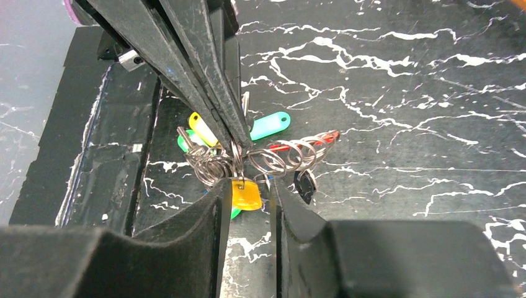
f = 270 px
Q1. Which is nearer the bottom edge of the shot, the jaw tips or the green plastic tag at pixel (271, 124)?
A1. the jaw tips

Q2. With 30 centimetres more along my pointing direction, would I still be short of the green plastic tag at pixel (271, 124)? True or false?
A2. false

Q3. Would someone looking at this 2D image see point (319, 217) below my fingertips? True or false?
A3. true

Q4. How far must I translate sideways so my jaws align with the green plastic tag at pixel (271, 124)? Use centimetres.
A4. 1.7 to the right

